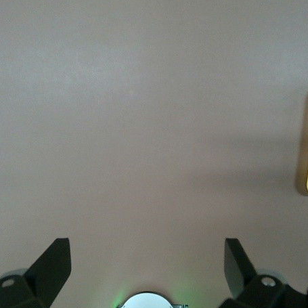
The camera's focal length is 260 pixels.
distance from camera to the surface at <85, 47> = 0.563 m
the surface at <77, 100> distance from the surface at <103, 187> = 0.205 m
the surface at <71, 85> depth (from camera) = 0.581 m
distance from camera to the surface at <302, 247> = 0.620 m
